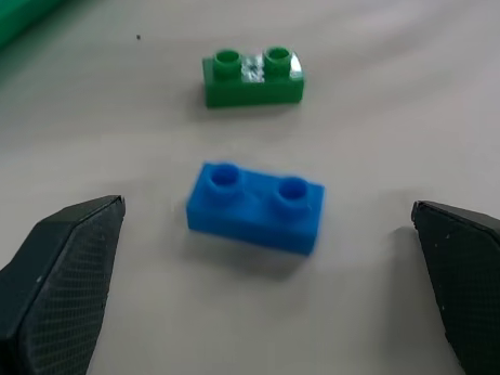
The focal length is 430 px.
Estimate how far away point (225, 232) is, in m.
0.11
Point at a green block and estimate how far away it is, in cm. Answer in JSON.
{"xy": [253, 77], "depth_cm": 13.9}
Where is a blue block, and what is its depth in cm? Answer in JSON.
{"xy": [255, 207], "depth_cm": 10.3}
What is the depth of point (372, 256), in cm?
10.4
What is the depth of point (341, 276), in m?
0.10
